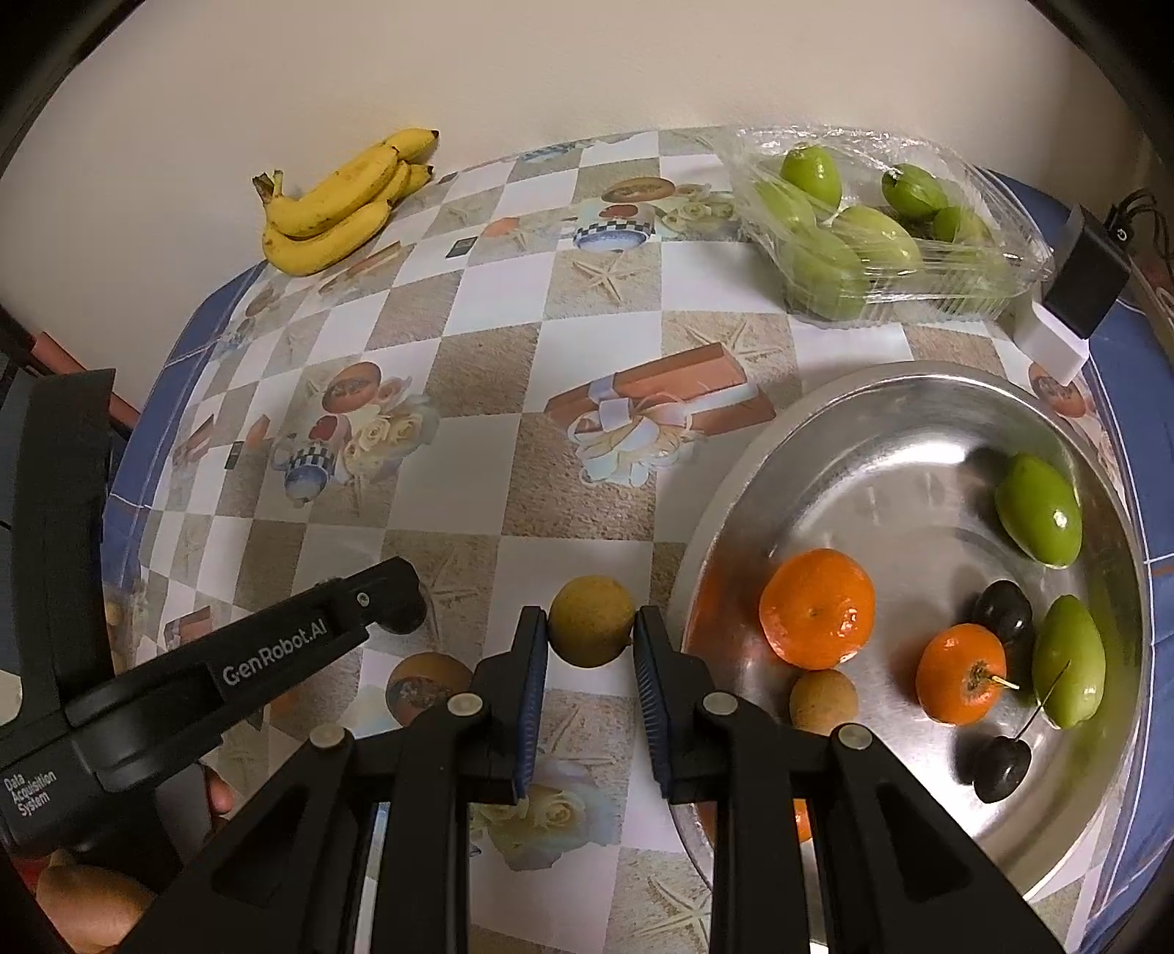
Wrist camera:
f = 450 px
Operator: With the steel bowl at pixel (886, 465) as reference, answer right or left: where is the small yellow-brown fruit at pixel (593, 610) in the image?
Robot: Left
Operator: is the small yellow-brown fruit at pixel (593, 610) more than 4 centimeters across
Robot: No
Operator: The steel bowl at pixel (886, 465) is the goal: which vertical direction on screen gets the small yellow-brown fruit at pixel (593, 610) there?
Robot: Up
